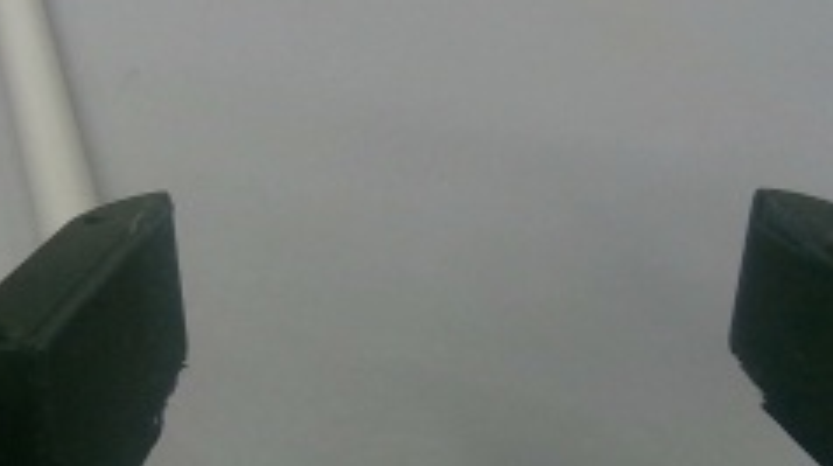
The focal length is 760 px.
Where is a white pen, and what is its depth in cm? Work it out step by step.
Location: (33, 68)
Endpoints: (2, 64), (56, 52)
Span in pixels = √((56 - 2)² + (64 - 52)²) = 55 px
Actual span ≈ 1.3 cm
Distance = focal length · actual span / span in pixels = 760 · 1.3 / 55 = 18.0 cm
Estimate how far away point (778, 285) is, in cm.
8.8
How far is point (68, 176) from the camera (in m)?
0.17
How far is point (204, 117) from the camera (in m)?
0.18
